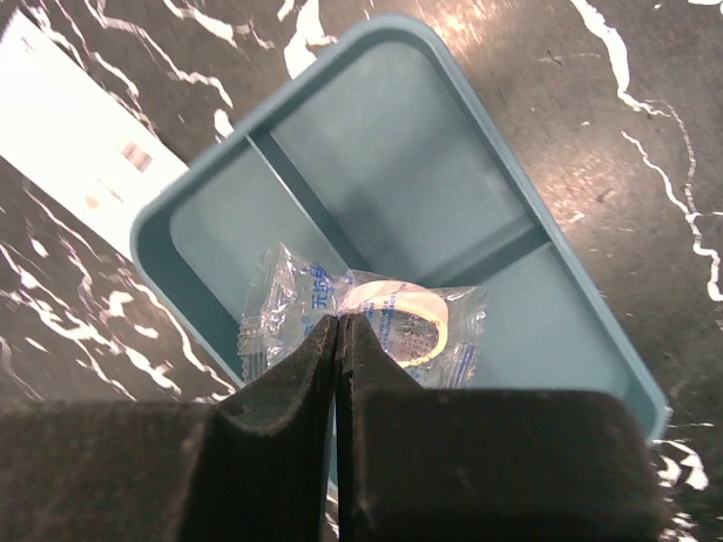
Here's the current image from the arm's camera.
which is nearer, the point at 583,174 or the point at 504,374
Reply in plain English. The point at 583,174 is closer.
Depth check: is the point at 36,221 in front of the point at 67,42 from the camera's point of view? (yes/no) No.
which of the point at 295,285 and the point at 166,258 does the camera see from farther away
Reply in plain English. The point at 166,258 sits farther back.
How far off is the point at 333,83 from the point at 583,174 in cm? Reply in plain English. roughly 11.2cm
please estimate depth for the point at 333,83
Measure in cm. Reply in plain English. It's about 19.1cm away.
